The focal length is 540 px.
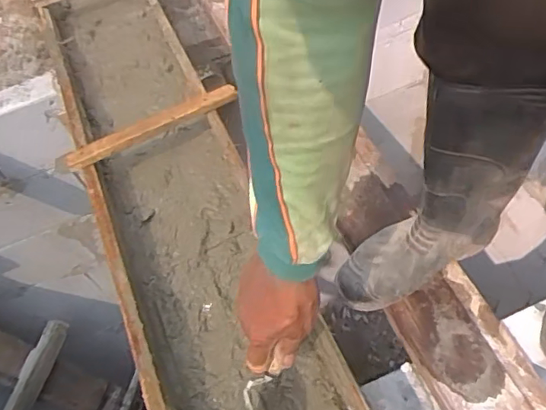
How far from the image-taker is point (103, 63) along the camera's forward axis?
3.688 ft

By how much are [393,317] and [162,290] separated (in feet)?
1.123

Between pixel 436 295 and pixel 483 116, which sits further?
pixel 436 295

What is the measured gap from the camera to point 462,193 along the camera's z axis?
668 mm

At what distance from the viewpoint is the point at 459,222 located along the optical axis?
0.714m

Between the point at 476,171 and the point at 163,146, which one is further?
the point at 163,146

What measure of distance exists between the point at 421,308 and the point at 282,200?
1.322ft

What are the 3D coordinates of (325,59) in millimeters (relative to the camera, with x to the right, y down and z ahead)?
(36, -99, 375)

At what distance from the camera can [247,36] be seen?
0.368 m

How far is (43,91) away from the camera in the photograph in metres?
1.235

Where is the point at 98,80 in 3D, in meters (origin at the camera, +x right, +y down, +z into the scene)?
(-0.335, -0.240, 1.099)

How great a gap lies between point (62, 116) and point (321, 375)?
884mm

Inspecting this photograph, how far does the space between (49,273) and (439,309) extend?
4.083 feet

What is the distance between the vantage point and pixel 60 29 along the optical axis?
1.184 m

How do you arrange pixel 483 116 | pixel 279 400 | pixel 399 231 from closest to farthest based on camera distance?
pixel 483 116 → pixel 279 400 → pixel 399 231

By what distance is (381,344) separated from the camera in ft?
7.604

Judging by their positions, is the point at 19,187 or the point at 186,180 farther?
the point at 19,187

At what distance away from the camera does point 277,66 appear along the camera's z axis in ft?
1.231

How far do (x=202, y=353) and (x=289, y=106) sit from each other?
0.465 meters

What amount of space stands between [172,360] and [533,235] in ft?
3.411

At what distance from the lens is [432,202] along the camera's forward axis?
681mm

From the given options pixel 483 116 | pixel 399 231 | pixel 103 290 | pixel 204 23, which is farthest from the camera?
pixel 103 290

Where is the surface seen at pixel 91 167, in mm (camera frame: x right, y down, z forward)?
(-280, -58, 878)
